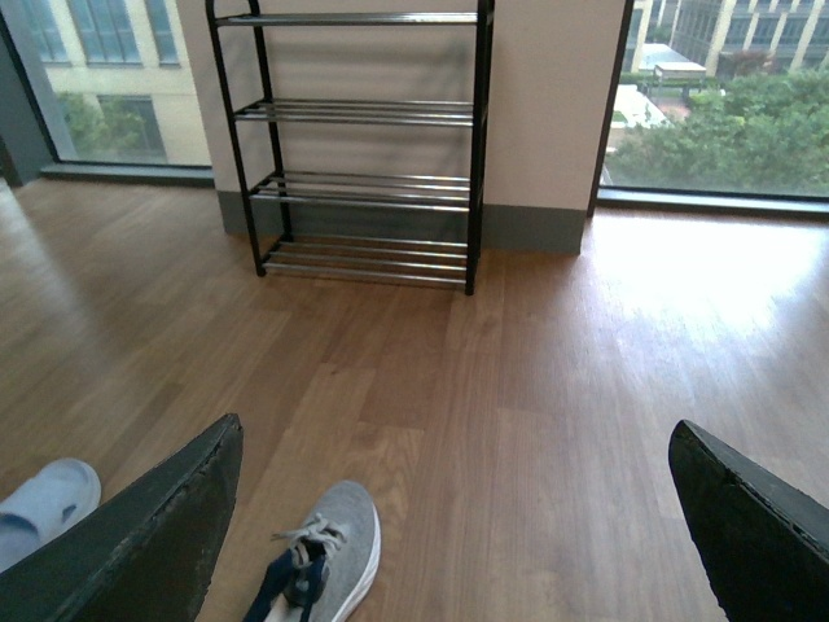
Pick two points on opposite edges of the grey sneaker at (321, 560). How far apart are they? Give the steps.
True size: about 10.3 cm
Opposite edges: (289, 547), (372, 580)
Size in pixels = sqrt((372 - 289)^2 + (580 - 547)^2) = 89 px
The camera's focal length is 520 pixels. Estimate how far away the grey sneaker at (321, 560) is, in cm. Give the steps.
Distance = focal length * true size / size in pixels = 520 * 10.3 / 89 = 60.2 cm
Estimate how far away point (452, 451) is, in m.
0.770
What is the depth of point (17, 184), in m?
1.765
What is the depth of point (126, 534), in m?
0.066
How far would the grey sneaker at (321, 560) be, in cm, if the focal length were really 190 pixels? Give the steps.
Distance = focal length * true size / size in pixels = 190 * 10.3 / 89 = 22.0 cm
